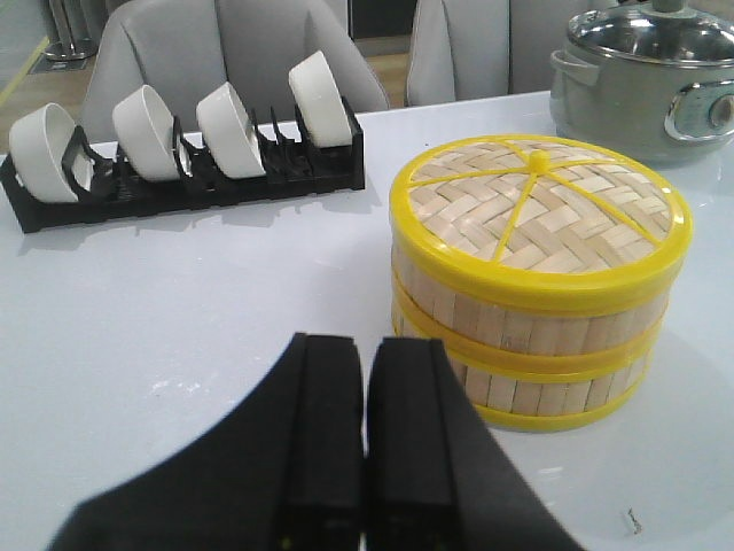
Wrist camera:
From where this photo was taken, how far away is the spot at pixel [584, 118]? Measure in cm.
Approximately 74.9 centimetres.

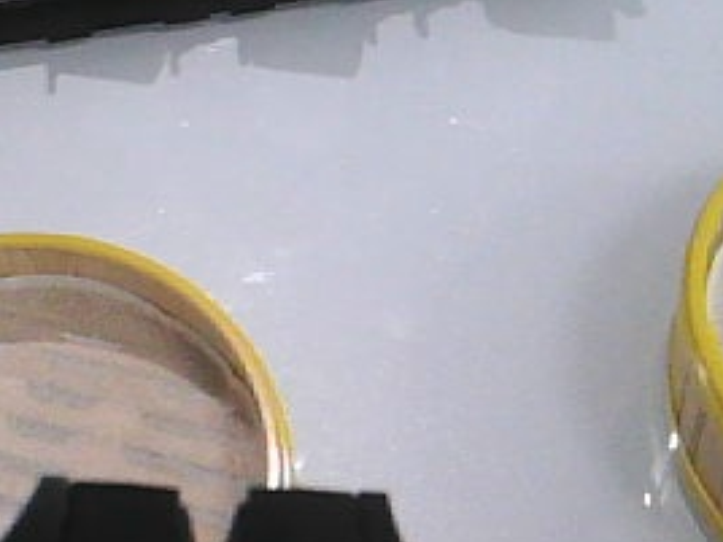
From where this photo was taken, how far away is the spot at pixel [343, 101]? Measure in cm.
Approximately 62.2 centimetres.

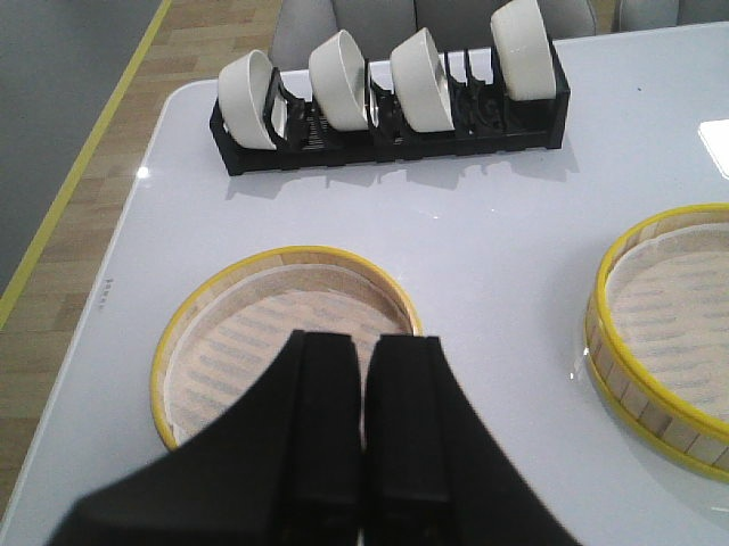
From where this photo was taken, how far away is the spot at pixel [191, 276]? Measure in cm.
Approximately 59.6 centimetres.

